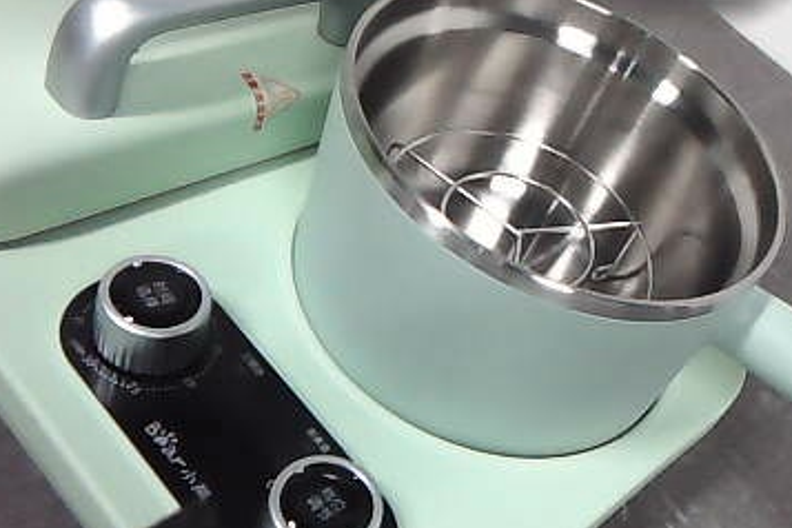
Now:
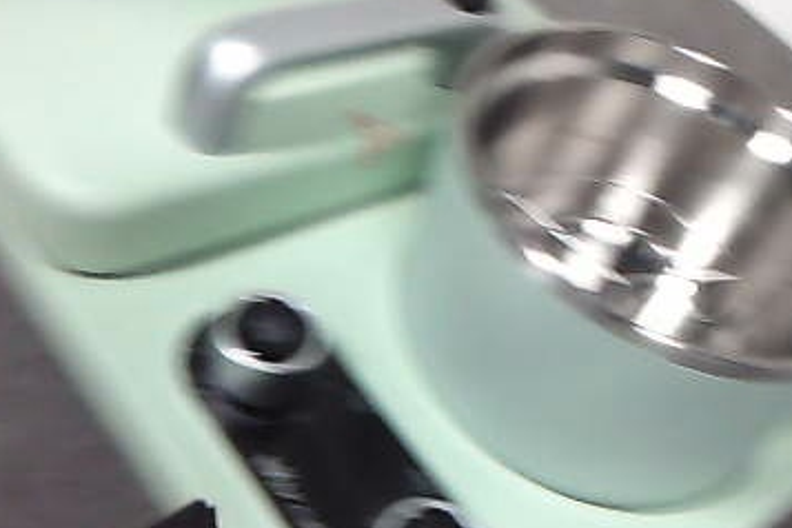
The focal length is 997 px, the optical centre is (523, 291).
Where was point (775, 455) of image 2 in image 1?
[675, 399]
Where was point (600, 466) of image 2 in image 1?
[497, 417]
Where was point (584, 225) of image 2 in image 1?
[482, 179]
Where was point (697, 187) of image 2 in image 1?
[592, 135]
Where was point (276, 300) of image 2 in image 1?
[164, 265]
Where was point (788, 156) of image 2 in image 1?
[677, 104]
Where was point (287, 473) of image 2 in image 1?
[179, 440]
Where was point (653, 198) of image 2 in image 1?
[549, 149]
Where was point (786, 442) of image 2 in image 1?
[683, 383]
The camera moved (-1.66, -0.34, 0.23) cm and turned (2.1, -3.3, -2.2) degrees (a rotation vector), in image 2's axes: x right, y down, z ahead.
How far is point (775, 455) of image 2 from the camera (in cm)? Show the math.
Same point in image 1: (675, 399)
Lens distortion: small
Corrected for the turn = (675, 399) rotated by (-2.1, 3.3, 2.2) degrees = (730, 444)
Disparity in x = 730 - 775 = -45 px
Pixels from centre = 730 - 523 = 207 px
Depth = (focal length * move right - pixels from centre * move ahead) / disparity = (997 * (-1.66) - 207 * 0.23) / (-45) = (-1655.02 - 47.61) / (-45) = -1702.63 / (-45) = 37.8 cm
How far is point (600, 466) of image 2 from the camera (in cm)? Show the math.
Same point in image 1: (497, 417)
Lens distortion: small
Corrected for the turn = (497, 417) rotated by (-2.1, 3.3, 2.2) degrees = (549, 454)
Disparity in x = 549 - 600 = -51 px
Pixels from centre = 549 - 523 = 26 px
Depth = (focal length * move right - pixels from centre * move ahead) / disparity = (997 * (-1.66) - 26 * 0.23) / (-51) = (-1655.02 - 5.98) / (-51) = -1661 / (-51) = 32.6 cm
